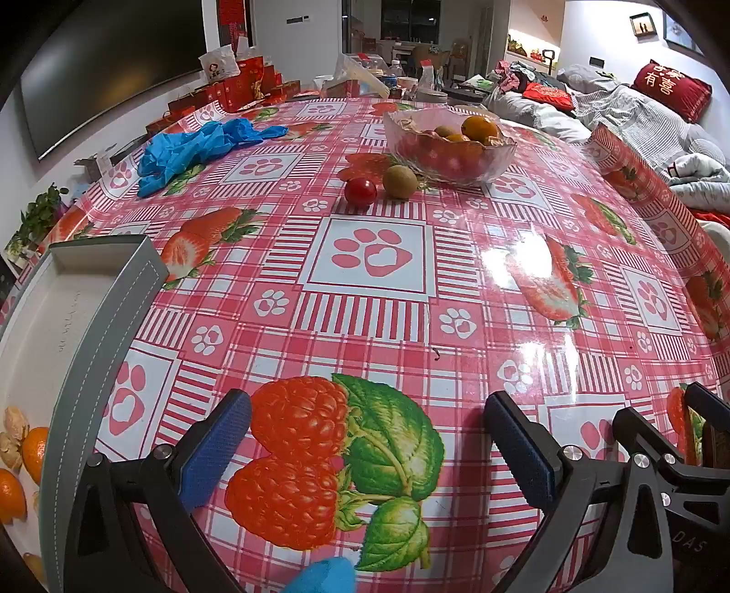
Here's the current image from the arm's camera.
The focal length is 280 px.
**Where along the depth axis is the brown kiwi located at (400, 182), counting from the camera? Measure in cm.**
19.2 cm

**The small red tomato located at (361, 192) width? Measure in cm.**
2.4 cm

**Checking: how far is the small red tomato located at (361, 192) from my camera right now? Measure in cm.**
18.5 cm

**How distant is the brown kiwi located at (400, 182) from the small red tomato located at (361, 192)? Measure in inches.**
1.3 in

